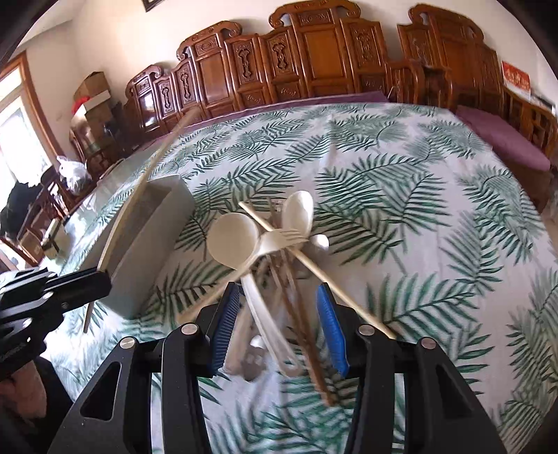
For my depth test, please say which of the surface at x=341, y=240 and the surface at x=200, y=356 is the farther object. the surface at x=341, y=240
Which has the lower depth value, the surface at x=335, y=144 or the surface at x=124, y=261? the surface at x=124, y=261
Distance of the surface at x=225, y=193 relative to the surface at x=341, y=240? approximately 7.3 inches
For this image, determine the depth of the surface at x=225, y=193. approximately 12.0 inches
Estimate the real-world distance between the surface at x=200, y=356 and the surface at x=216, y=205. approximately 9.8 inches
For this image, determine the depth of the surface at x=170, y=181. approximately 11.5 inches
